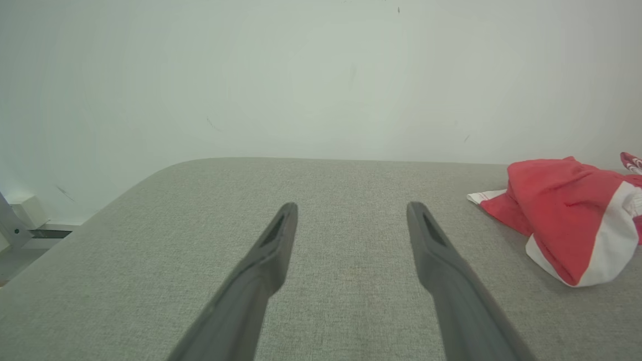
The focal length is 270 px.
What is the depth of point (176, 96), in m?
0.568
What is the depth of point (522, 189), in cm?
26.6
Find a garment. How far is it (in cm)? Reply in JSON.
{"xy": [570, 214], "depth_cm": 22.3}
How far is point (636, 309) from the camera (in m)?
0.211
